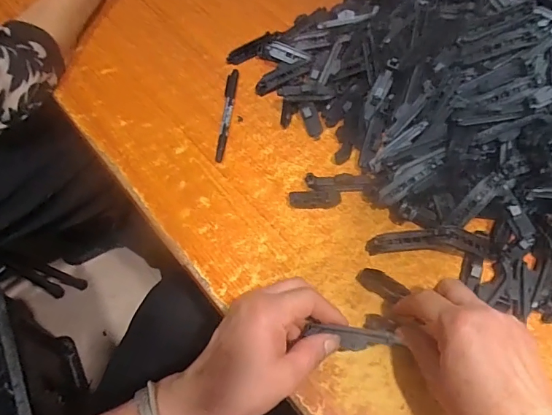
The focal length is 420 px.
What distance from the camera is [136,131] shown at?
1.591ft

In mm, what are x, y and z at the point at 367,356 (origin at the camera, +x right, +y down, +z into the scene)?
(79, 129, 365)

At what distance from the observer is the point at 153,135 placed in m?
0.483

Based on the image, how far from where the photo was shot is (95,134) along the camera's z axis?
1.565ft

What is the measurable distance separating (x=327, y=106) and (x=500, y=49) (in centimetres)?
18.8

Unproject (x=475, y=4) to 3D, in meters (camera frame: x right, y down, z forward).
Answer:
(0.218, -0.222, 0.462)

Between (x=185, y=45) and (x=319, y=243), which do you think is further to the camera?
(x=185, y=45)

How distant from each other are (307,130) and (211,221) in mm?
160

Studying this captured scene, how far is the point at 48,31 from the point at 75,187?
230 mm

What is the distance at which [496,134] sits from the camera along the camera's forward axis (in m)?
0.427

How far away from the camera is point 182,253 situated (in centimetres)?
40.8

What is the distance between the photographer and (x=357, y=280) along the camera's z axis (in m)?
0.401

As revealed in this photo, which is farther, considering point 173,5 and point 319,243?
point 173,5

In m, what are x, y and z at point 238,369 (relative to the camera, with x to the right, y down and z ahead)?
(-0.026, 0.111, 0.290)

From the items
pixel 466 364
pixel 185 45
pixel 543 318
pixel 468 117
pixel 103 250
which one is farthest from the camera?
pixel 103 250

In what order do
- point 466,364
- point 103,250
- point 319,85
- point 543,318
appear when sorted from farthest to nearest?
point 103,250
point 319,85
point 543,318
point 466,364

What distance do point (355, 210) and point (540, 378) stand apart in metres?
0.219

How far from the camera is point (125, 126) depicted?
0.487m

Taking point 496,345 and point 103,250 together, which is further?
point 103,250

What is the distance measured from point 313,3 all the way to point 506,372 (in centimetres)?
56.0

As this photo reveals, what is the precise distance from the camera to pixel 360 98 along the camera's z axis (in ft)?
1.641

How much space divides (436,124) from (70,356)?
0.858 metres

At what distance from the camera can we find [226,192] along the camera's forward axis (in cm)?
44.7
